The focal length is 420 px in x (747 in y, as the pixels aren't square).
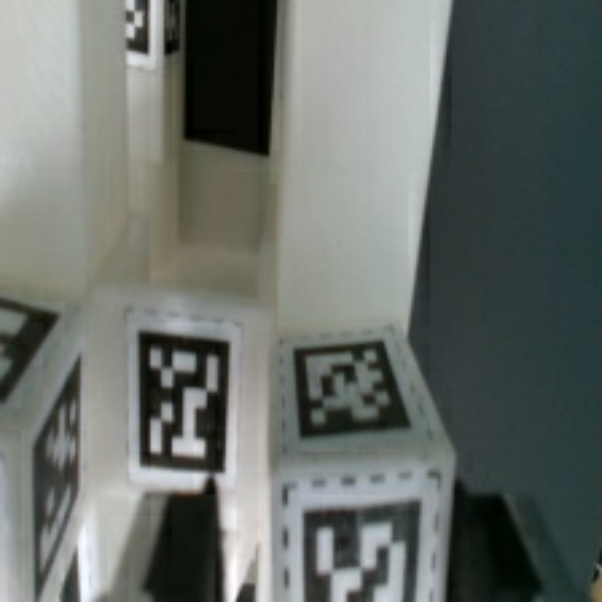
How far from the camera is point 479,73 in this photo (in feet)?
0.62

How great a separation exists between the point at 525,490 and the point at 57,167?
0.24 m

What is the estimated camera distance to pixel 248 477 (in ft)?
0.34

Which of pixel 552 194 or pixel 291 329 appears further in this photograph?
pixel 552 194

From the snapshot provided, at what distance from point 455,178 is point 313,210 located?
4.98 inches

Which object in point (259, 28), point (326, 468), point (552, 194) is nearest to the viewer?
point (326, 468)

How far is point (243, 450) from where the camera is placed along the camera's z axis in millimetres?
102

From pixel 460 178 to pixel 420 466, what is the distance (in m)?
0.14

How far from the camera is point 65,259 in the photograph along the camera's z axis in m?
0.09

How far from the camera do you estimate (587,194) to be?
204mm

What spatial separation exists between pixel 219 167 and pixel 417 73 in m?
0.11

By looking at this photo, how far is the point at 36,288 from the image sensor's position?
87mm

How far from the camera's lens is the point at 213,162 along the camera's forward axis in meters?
0.18

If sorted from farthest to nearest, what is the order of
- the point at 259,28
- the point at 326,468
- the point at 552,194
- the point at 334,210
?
the point at 552,194 > the point at 259,28 > the point at 334,210 > the point at 326,468

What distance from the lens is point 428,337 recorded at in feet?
0.70

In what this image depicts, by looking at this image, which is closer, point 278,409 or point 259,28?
point 278,409

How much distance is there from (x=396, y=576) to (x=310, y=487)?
0.75 inches

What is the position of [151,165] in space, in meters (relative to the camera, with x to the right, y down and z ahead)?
(-0.057, -0.027, 0.158)

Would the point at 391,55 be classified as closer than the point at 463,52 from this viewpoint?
Yes

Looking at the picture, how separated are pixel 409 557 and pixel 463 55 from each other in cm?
14.8

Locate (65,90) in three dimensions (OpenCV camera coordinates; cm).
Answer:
(-4.6, -2.2, 8.2)

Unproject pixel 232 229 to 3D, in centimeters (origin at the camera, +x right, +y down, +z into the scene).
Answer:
(-3.2, -1.7, 18.8)

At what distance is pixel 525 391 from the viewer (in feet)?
0.73
